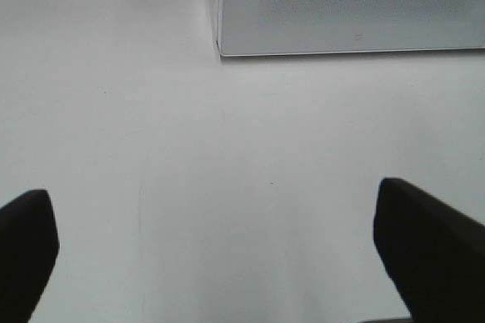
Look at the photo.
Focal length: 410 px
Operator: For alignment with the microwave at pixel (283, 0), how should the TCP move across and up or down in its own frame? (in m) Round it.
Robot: 0.08 meters right; 0.04 meters up
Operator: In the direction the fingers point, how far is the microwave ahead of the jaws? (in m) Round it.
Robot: ~0.41 meters
